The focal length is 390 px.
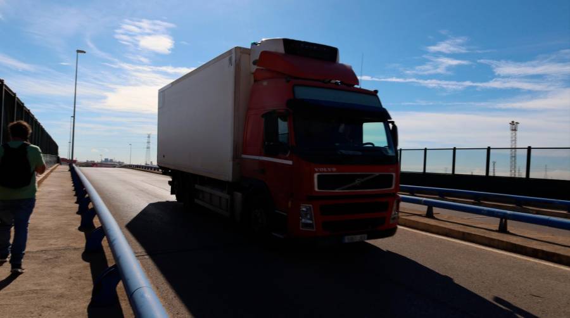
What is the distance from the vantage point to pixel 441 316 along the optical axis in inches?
159

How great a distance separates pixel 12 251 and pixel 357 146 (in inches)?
194

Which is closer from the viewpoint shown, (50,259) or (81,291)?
(81,291)

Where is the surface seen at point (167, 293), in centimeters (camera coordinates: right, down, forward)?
(-138, 158, 453)

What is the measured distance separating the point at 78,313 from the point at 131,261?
123cm

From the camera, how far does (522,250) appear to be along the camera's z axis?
6746mm

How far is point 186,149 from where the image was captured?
10594 millimetres

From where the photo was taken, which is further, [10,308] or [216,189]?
[216,189]

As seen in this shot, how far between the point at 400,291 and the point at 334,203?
1.56m

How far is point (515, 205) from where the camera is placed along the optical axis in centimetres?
1320

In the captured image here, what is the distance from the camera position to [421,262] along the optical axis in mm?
6027

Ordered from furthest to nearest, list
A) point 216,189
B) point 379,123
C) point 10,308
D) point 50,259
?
point 216,189 → point 379,123 → point 50,259 → point 10,308

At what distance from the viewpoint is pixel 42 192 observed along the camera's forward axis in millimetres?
13250

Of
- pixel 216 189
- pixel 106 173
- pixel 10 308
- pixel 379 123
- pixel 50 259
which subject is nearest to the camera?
pixel 10 308

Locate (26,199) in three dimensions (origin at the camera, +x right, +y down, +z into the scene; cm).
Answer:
(-328, 52, 489)

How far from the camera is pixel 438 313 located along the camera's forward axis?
412 centimetres

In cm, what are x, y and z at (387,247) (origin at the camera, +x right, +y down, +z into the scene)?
(188, 161, 703)

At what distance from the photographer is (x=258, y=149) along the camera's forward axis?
22.4ft

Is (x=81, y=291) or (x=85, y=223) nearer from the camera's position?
(x=81, y=291)

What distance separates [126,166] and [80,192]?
54.1 metres

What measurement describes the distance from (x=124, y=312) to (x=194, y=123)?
6.50 m

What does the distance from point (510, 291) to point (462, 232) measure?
122 inches

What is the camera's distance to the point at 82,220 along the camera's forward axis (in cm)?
760
